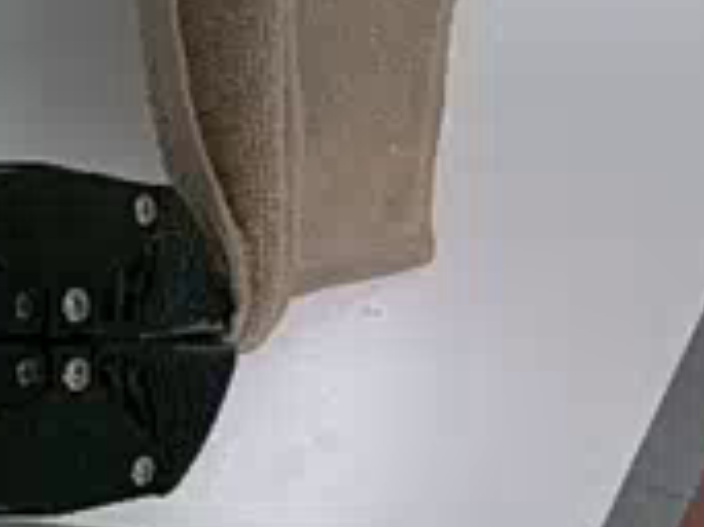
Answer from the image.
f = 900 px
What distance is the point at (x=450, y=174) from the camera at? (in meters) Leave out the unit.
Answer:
0.460
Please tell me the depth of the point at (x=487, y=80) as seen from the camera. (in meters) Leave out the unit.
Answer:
0.457
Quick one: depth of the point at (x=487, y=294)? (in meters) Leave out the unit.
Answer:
0.495
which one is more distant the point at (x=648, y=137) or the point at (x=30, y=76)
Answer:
point at (x=648, y=137)
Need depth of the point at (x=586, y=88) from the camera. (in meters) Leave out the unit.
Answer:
0.493
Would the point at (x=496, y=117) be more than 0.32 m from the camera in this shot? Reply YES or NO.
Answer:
YES.
